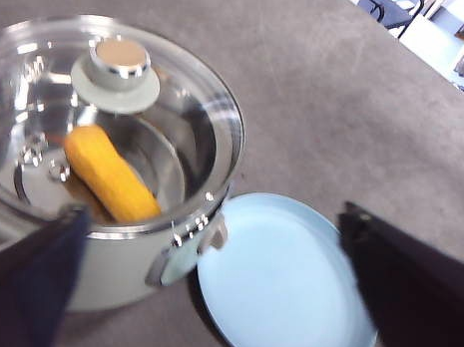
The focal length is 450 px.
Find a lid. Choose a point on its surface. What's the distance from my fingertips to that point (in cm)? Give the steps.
Where the fingertips would meet: at (215, 218), depth ≈ 13.3 cm
Lid: at (170, 116), depth ≈ 47.4 cm
Ahead = object depth − fingertip depth = 47.4 − 13.3 = 34.1 cm
Right of the fingertips ≈ -4.8 cm
Down from the fingertips ≈ -3.9 cm
Total distance = √(ahead² + right² + down²) = √(34.1² + (-4.8)² + (-3.9)²) = 34.7 cm
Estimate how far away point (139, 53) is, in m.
0.35
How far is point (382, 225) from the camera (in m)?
0.11
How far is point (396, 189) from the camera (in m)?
0.65
